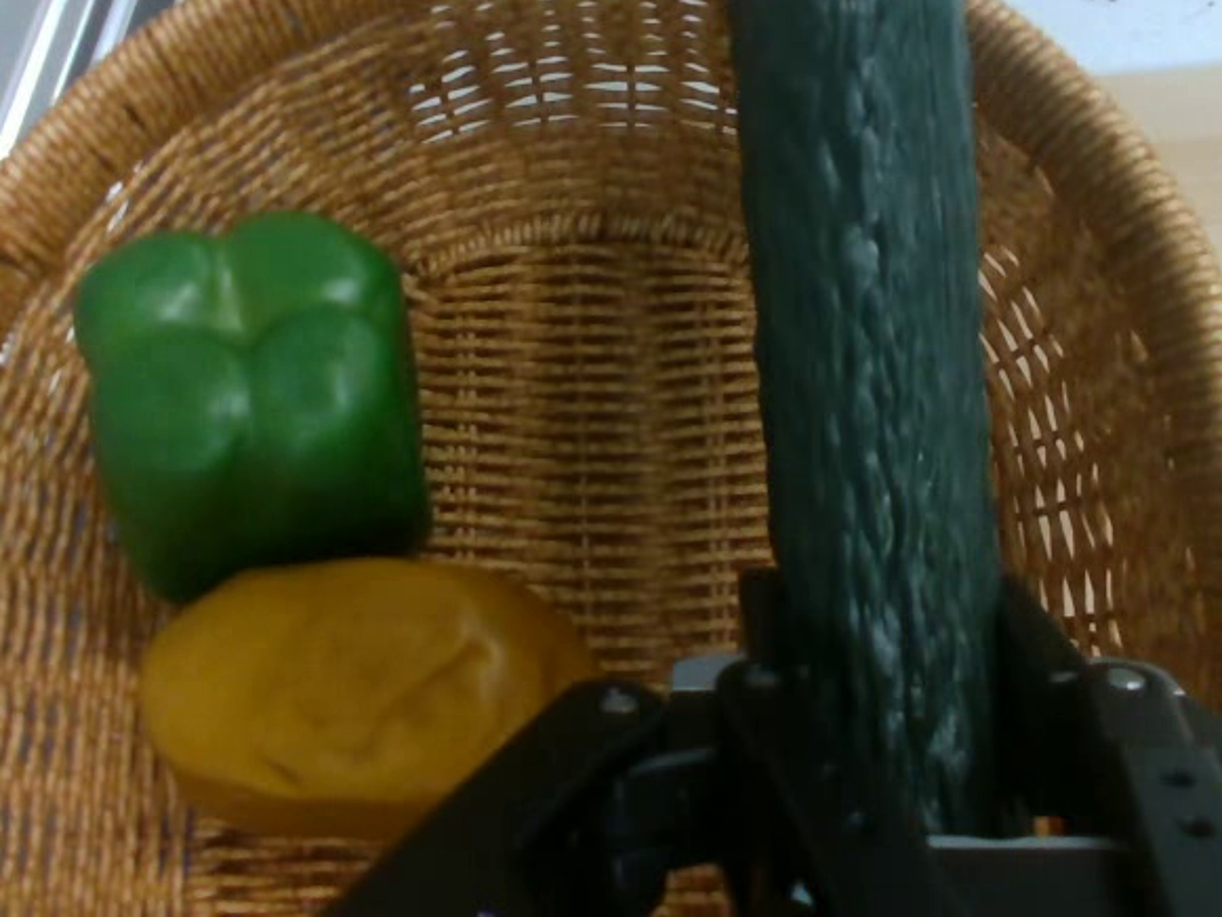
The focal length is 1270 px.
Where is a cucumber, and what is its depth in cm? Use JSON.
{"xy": [863, 329], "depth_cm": 14.5}
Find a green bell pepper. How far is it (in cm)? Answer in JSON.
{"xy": [253, 402], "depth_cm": 23.2}
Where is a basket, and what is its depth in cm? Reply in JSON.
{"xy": [571, 394], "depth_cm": 30.5}
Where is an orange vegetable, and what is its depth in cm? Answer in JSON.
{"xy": [345, 699], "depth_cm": 23.2}
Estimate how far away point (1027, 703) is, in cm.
14.6
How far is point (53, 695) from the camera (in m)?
0.275
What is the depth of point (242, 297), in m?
0.241
